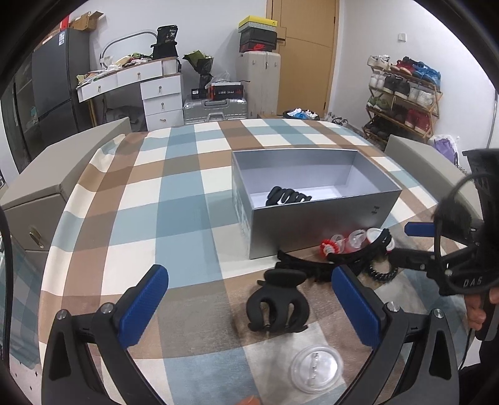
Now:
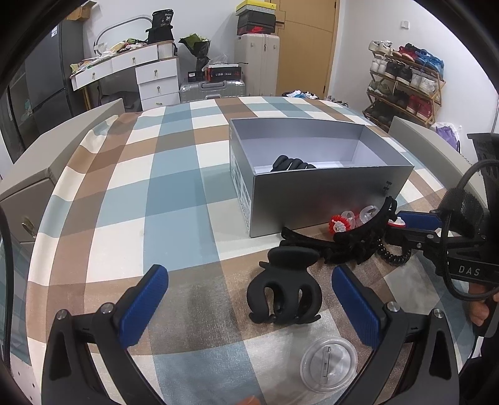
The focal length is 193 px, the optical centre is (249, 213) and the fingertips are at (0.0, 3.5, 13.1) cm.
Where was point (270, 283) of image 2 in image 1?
[265, 299]
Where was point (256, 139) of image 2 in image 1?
[256, 169]
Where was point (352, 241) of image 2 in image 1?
[341, 260]
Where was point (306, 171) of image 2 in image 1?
[297, 204]
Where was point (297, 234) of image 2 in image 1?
[290, 256]
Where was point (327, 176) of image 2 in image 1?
[317, 206]
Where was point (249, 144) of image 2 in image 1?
[249, 174]
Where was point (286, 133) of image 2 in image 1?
[284, 163]
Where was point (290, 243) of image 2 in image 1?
[285, 264]
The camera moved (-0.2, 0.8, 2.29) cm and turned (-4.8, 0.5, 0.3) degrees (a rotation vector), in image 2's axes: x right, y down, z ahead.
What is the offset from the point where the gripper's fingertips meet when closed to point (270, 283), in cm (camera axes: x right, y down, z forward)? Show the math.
Match in image 1: (265, 299)
Lens distortion: small
With the camera's turn undone = (265, 299) rotated by (4.8, -0.5, -0.3) degrees = (263, 280)
Shift in x = 263 - 270 = -7 px, too small to triangulate
Depth: about 10.6 cm
Right of the camera: about 1.2 cm
Down from the camera: about 4.1 cm
From the fingertips = (right, down, depth) - fingertips = (1.2, 4.1, 10.6) - (0.0, 3.5, 13.1) = (1.2, 0.6, -2.5) cm
Between the fingers? maybe
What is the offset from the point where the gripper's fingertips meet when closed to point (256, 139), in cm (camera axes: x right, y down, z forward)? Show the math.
Match in image 1: (256, 169)
Lens distortion: too large to triangulate
Depth: about 19.3 cm
Right of the camera: about 0.7 cm
Down from the camera: about -7.8 cm
From the fingertips = (right, down, depth) - fingertips = (0.7, -7.8, 19.3) - (0.0, 3.5, 13.1) = (0.7, -11.3, 6.2) cm
Between the fingers? no
